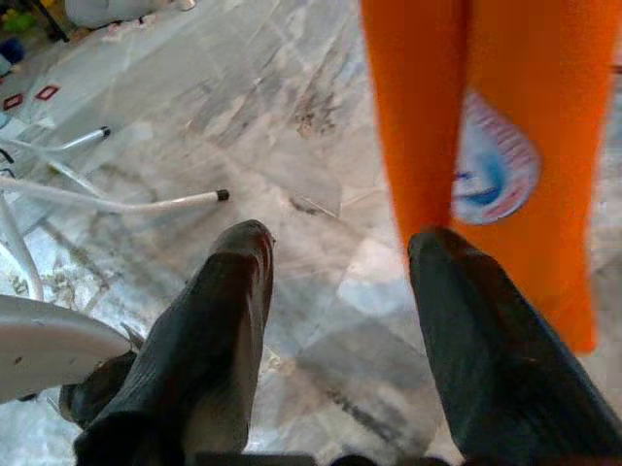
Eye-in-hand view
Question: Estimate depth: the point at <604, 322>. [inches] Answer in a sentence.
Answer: The z-distance from the camera to the point at <604, 322> is 25.0 in.

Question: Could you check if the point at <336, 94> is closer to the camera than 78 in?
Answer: yes

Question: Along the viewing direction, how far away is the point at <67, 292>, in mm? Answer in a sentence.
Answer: Looking through the camera, the point at <67, 292> is about 905 mm away.

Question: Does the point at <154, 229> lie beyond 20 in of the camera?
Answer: yes

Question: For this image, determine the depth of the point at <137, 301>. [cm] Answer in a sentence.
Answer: Looking through the camera, the point at <137, 301> is about 85.2 cm away.

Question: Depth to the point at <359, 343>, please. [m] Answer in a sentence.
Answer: The point at <359, 343> lies at roughly 0.710 m from the camera.

